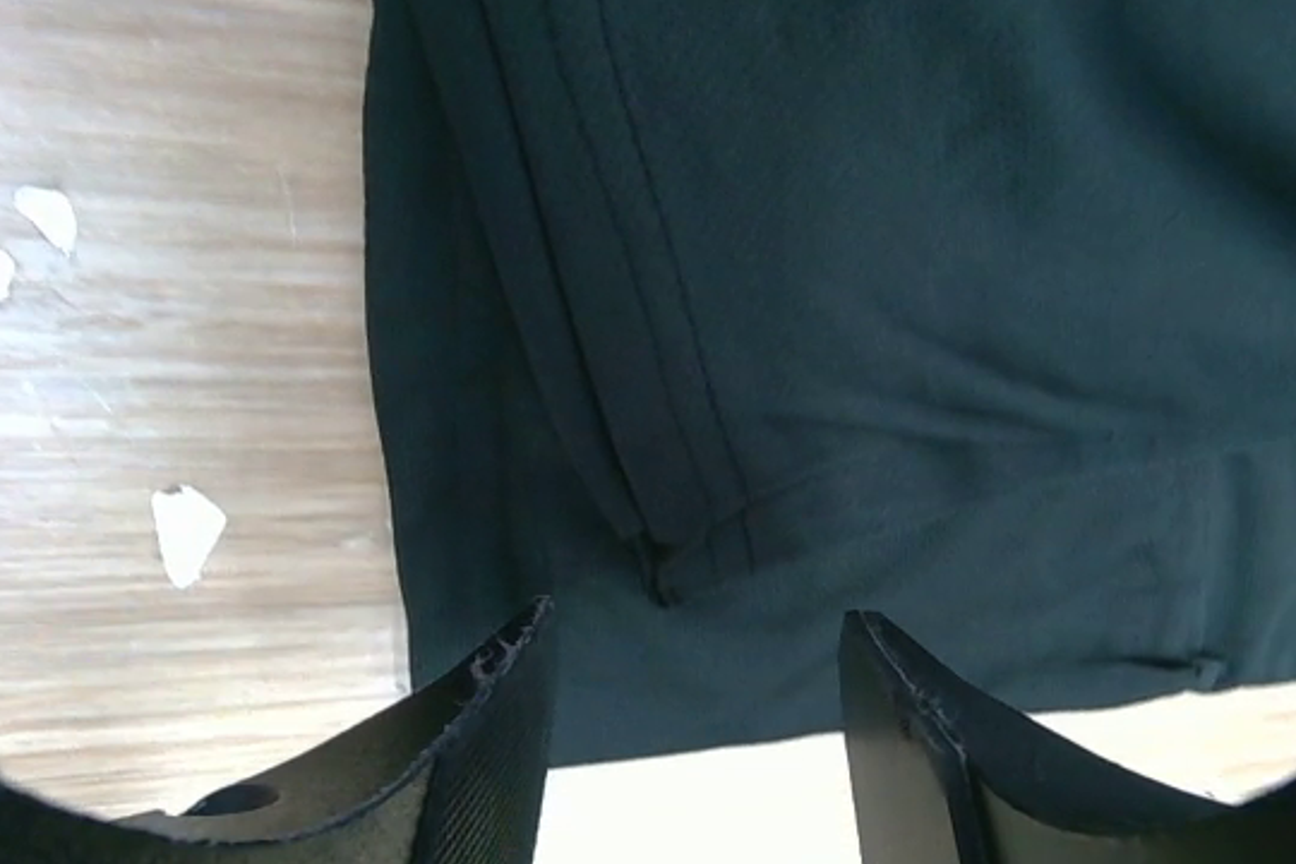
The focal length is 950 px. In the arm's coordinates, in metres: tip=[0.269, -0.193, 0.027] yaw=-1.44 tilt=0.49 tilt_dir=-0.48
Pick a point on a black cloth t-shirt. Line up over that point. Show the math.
Black cloth t-shirt: pixel (1004, 291)
Where the gripper would land: (678, 577)
Gap right in the image ~ 0.055 m
Gap up in the image ~ 0.046 m
Image right, in the arm's axes = (cos(yaw), sin(yaw)) = (cos(-1.44), sin(-1.44)) = (0.130, -0.991)
Image up, in the arm's axes = (-sin(yaw), cos(yaw)) = (0.991, 0.130)
Move = gap right * image right + gap up * image up = 0.055 * (0.130, -0.991) + 0.046 * (0.991, 0.130) = (0.053, -0.049) m
Goal = tip + move = (0.269, -0.193) + (0.053, -0.049) = (0.322, -0.242) m
Distance to move = sqrt(0.053**2 + (-0.049)**2) = 0.072 m
Lined up already (within 0.02 m)? 0.072 >= 0.02, so no
